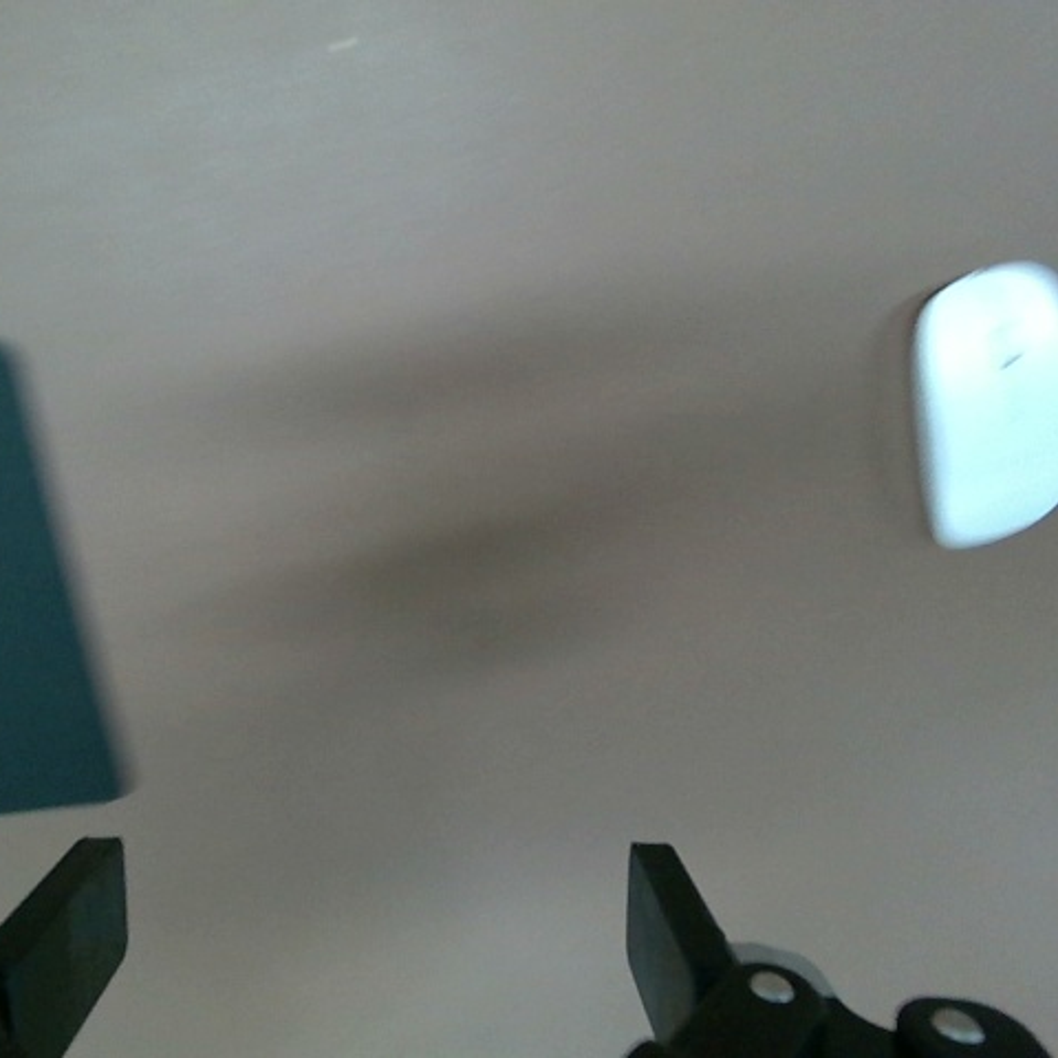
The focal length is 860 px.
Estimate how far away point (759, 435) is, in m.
0.348
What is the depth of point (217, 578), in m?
0.354
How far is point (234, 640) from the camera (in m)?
0.364
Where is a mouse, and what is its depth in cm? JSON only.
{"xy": [999, 402], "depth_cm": 33.2}
